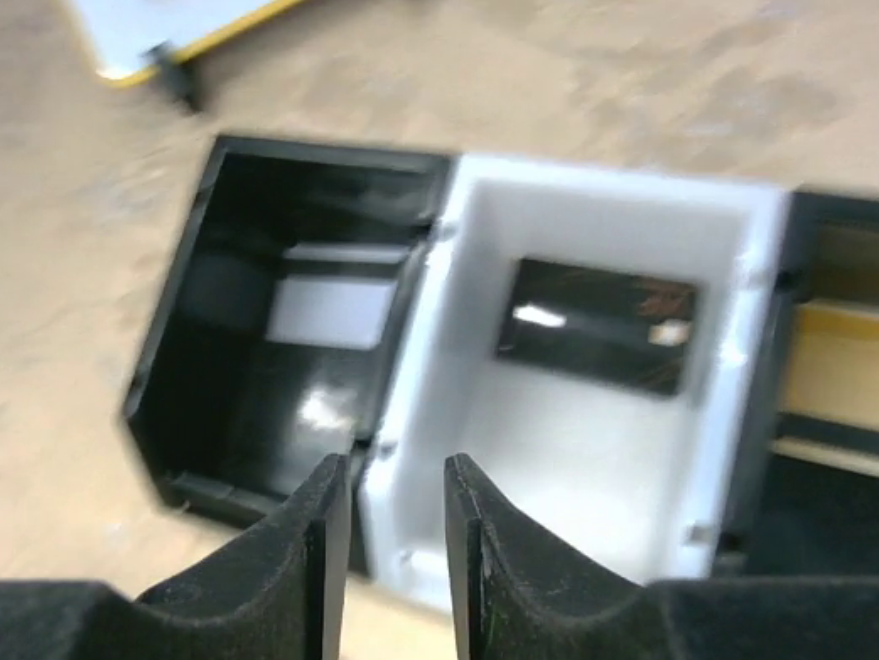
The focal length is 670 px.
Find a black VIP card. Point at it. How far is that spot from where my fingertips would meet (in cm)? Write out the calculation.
Where the fingertips would meet: pixel (397, 467), depth ≈ 15.0 cm
Black VIP card: pixel (603, 324), depth ≈ 30.6 cm
Ahead = object depth − fingertip depth = 30.6 − 15.0 = 15.6 cm
Right of the fingertips ≈ 9.4 cm
Down from the fingertips ≈ -4.9 cm
Straight-line distance = √(ahead² + right² + down²) = √(15.6² + 9.4² + (-4.9)²) = 18.9 cm
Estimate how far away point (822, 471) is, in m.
0.267
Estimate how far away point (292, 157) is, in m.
0.290
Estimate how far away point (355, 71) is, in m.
0.383
